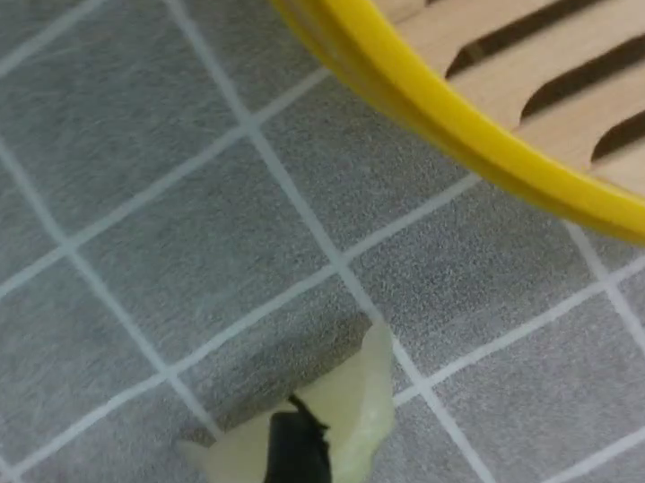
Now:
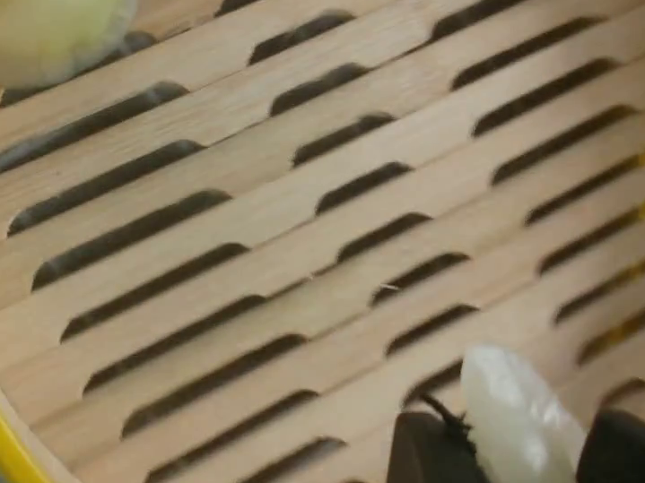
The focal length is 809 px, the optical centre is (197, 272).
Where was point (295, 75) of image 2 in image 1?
out of view
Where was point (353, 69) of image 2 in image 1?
out of view
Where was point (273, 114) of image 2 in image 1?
out of view
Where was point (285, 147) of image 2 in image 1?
out of view
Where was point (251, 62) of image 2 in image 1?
out of view
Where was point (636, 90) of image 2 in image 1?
out of view
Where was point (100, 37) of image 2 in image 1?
out of view
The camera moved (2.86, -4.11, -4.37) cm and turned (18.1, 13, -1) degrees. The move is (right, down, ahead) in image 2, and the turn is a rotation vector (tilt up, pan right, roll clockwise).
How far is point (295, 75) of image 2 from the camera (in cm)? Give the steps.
In image 1: out of view, so can't triangulate
Estimated depth ~ 21.3 cm
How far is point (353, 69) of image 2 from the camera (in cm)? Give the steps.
In image 1: out of view, so can't triangulate
Estimated depth ~ 21.8 cm
